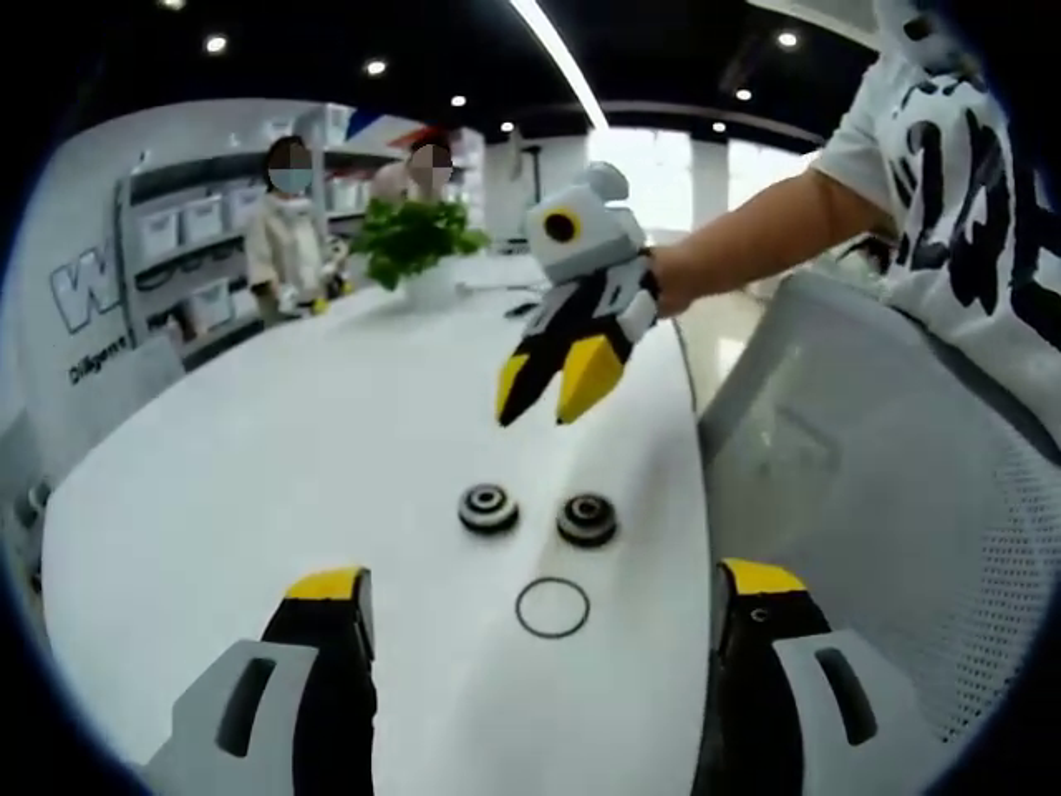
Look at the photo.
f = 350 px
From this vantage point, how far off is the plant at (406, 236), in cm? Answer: 72.5 cm
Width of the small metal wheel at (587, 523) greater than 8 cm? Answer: no
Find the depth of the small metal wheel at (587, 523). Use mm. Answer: 228 mm
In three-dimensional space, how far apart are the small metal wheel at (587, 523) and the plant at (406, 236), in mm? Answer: 770 mm
